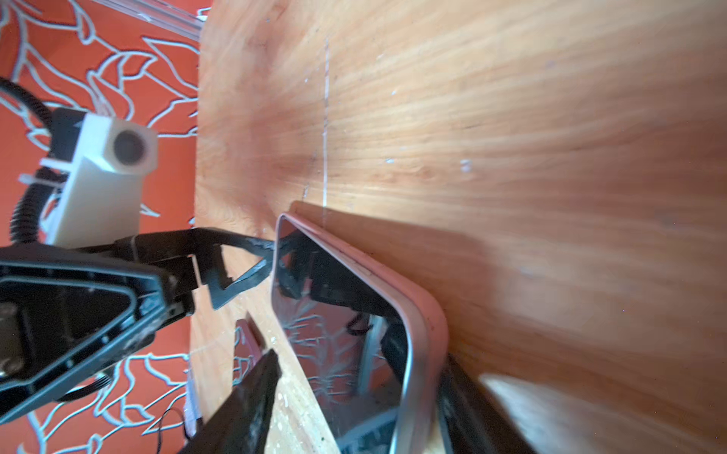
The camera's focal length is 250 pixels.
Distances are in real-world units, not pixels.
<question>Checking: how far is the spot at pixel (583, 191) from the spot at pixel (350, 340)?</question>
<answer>That's roughly 4 in.</answer>
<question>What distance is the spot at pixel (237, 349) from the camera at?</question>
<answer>Looks like 11 in.</answer>
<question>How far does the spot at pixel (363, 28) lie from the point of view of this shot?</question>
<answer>5 in.</answer>
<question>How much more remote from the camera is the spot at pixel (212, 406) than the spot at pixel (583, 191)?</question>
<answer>Depth difference is 14 in.</answer>
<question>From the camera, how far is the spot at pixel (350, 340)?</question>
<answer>4 in or so.</answer>
